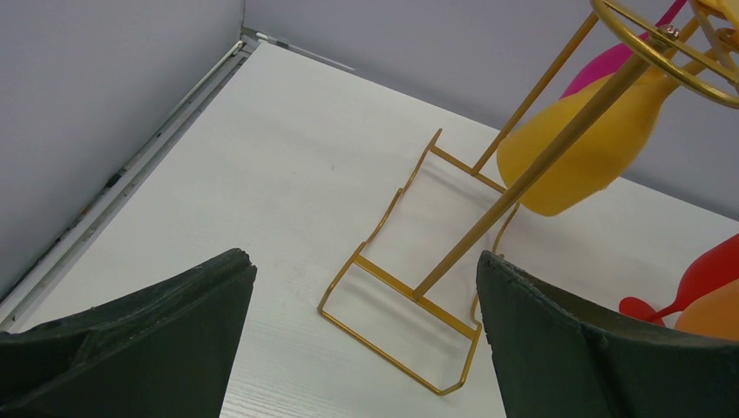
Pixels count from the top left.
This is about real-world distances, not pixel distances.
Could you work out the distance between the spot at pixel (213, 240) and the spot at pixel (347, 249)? 14.9 centimeters
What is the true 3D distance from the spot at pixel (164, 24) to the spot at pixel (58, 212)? 25.3 centimeters
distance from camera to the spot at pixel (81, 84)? 36.7 centimeters
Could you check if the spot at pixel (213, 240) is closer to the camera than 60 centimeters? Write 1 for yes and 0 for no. 1
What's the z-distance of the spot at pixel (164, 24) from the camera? 46.2 centimeters
